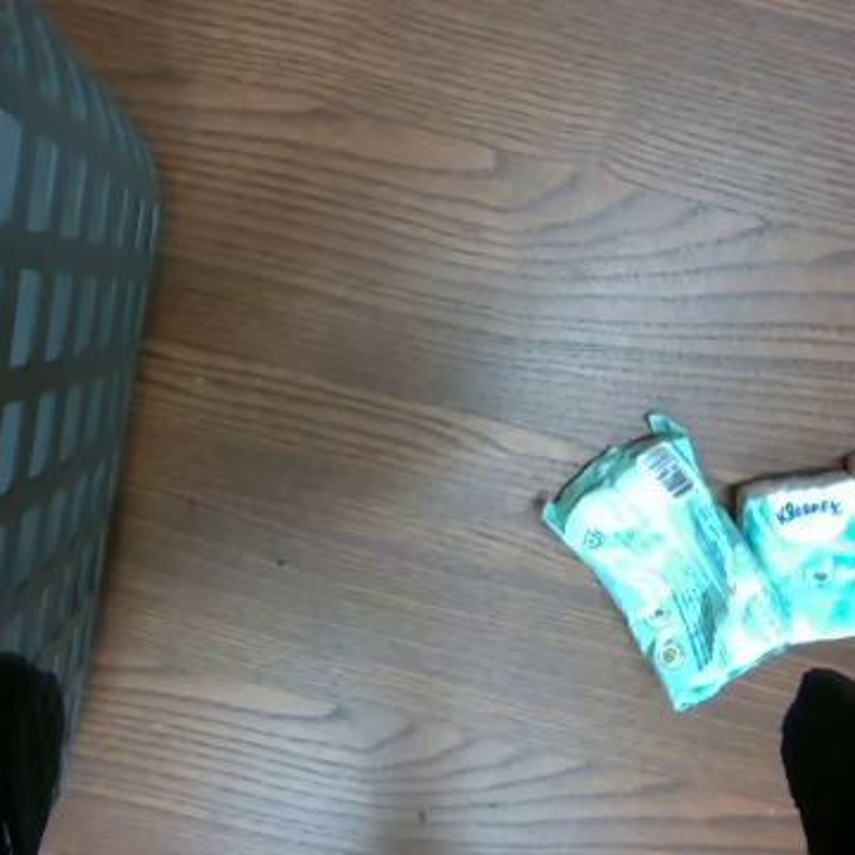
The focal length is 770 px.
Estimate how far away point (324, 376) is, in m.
0.373
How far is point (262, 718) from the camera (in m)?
0.399
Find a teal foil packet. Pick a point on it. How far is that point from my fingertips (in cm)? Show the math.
Where the fingertips would meet: pixel (410, 703), depth ~ 9.5 cm
Teal foil packet: pixel (637, 518), depth ~ 35.7 cm
Ahead = object depth - fingertip depth = 35.7 - 9.5 = 26.2 cm
Right of the fingertips ~ 10.3 cm
Down from the fingertips ~ 0.7 cm
Distance = sqrt(ahead**2 + right**2 + down**2) = sqrt(26.2**2 + 10.3**2 + 0.7**2) = 28.2 cm
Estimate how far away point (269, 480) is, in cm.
38.1
